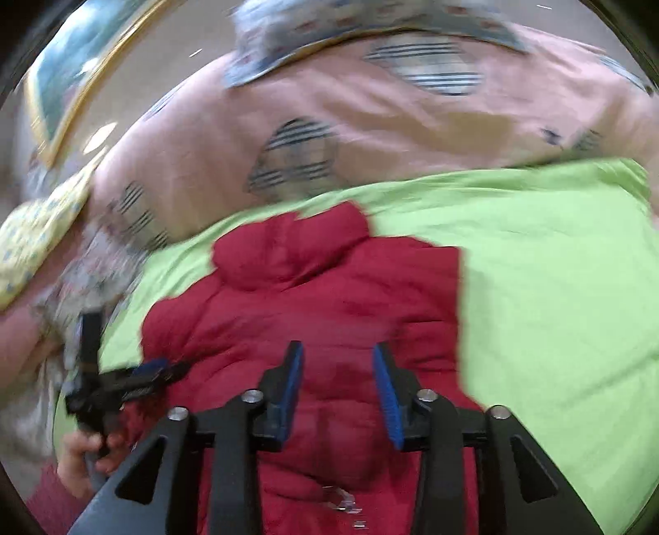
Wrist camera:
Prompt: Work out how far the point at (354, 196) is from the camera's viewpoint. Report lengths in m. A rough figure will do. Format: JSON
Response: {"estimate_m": 0.41}

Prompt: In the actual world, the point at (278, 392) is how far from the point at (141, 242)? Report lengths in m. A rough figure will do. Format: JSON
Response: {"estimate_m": 0.71}

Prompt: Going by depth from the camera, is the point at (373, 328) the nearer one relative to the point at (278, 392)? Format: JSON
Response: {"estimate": false}

